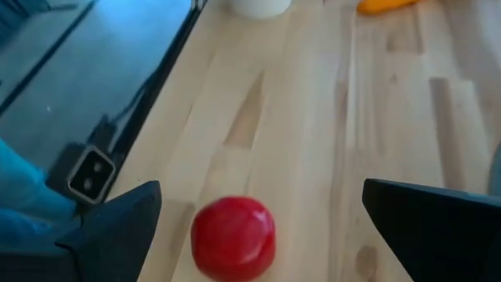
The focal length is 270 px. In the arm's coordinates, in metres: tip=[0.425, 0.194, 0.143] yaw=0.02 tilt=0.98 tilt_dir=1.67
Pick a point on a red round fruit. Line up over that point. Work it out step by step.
Red round fruit: pixel (232, 230)
Going straight down, the gripper lands at: (270, 252)
Offset right in the image ≈ -0.026 m
Offset up in the image ≈ 0.013 m
Image right, in the arm's axes = (cos(yaw), sin(yaw)) = (cos(0.02), sin(0.02)) = (1.000, 0.020)
Image up, in the arm's axes = (-sin(yaw), cos(yaw)) = (-0.020, 1.000)
Move = offset right × image right + offset up × image up = -0.026 × (1.000, 0.020) + 0.013 × (-0.020, 1.000) = (-0.026, 0.012) m
Target = tip + move = (0.425, 0.194) + (-0.026, 0.012) = (0.399, 0.206) m
Length of the move = √((-0.026)² + 0.012²) = 0.029 m
Lined up already (within 0.02 m)? 0.029 ≥ 0.02, so no
